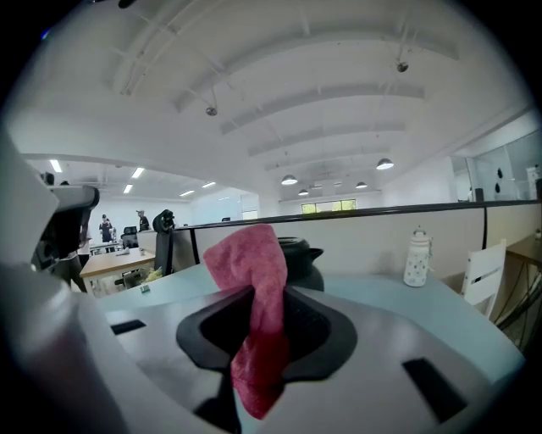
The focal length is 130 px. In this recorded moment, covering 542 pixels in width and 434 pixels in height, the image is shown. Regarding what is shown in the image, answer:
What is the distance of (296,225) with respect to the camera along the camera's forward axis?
1.766 ft

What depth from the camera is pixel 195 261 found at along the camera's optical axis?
33.29 inches

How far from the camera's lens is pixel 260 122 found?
3018mm

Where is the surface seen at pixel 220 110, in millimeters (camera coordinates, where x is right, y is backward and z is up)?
(-1182, -2372, 2645)

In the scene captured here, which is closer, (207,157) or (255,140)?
(207,157)

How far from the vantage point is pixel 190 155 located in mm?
2487

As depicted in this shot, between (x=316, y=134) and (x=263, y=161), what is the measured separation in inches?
92.90

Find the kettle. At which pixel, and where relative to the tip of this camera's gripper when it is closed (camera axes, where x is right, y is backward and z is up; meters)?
(297, 260), offset (0.045, -0.064, -0.002)

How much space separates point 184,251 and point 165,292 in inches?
22.14

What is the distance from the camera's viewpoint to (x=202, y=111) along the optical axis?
2.185 m

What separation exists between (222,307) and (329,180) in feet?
22.206

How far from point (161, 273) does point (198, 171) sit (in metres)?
2.840

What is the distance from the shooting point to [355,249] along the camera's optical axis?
44.9cm

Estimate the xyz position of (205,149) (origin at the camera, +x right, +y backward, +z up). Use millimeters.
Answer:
(-1657, -2814, 1835)

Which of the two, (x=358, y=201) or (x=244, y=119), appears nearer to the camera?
(x=244, y=119)

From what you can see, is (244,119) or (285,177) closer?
(244,119)

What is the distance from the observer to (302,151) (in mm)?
4474

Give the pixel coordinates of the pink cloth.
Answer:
[254,306]

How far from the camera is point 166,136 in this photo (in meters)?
1.863
